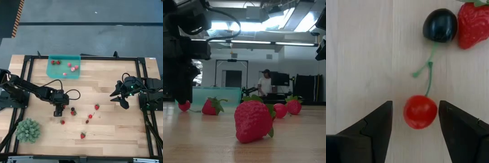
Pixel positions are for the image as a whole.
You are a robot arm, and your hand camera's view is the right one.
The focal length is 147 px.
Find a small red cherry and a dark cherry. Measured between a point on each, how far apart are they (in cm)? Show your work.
Small red cherry: at (420, 112), depth ≈ 10.5 cm
Dark cherry: at (439, 25), depth ≈ 10.7 cm
Offset in the image plane ≈ 6.4 cm
Depth offset = 10.7 - 10.5 = 0.2 cm
Distance = √(offset in the image plane² + depth offset²) = √(6.4² + 0.2²) = 6.4 cm
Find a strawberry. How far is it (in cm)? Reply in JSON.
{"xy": [478, 22], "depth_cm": 10.1}
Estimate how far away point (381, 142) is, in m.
0.071
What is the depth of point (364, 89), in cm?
12.4
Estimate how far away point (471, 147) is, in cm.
6.5
